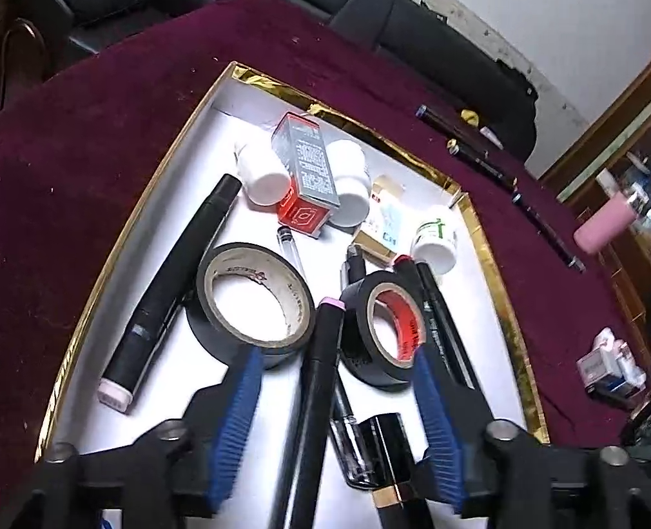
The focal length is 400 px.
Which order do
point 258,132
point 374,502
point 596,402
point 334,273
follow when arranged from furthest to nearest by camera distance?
point 596,402 → point 258,132 → point 334,273 → point 374,502

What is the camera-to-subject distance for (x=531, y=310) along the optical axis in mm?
362

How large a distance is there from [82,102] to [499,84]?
1650 millimetres

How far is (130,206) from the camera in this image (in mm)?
175

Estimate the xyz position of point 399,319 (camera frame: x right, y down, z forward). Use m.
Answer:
(0.041, 0.030, 0.216)

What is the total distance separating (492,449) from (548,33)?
195.3 cm

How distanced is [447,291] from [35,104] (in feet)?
0.991

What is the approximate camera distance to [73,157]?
0.557 ft

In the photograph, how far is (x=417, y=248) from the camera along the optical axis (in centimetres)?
26.5

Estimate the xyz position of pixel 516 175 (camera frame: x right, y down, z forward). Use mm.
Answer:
(362, -168, 675)

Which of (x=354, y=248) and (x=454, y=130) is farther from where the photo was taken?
(x=454, y=130)

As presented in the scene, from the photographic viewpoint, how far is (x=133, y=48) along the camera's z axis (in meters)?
0.260

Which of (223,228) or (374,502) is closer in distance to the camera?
(374,502)

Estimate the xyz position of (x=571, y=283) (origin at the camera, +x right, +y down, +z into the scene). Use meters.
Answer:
(0.360, 0.030, 0.500)

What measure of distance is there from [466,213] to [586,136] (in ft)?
5.567

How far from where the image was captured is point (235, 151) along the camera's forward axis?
244mm

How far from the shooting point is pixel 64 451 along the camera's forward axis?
0.066 metres

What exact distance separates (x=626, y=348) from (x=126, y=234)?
0.579m

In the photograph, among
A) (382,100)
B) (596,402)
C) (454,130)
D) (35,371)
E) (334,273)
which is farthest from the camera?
(454,130)

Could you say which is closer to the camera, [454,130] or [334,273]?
[334,273]

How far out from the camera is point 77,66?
0.211 metres

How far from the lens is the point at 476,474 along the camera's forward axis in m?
0.064

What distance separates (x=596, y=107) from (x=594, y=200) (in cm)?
65.7
